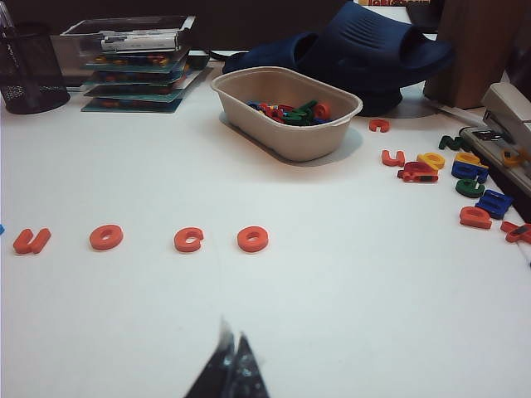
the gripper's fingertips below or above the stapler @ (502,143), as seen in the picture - below
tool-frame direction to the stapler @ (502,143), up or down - down
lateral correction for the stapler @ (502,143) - right
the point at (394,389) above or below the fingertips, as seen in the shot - below
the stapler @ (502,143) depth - 40 centimetres
